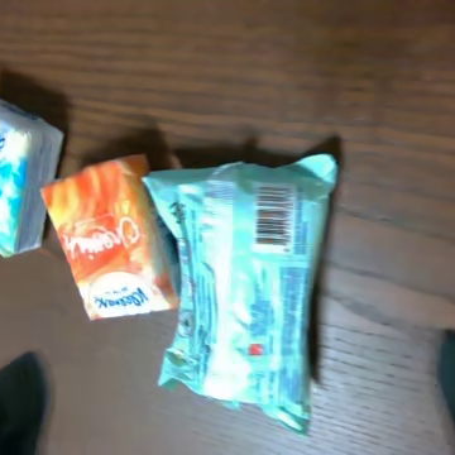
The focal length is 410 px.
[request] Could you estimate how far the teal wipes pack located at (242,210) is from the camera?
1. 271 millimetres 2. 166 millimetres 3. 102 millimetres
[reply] 2
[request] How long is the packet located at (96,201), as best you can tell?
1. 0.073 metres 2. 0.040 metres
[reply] 1
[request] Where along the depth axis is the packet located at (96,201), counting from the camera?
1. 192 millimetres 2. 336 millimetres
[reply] 1
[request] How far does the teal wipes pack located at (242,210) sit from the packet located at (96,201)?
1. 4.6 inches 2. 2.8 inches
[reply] 2
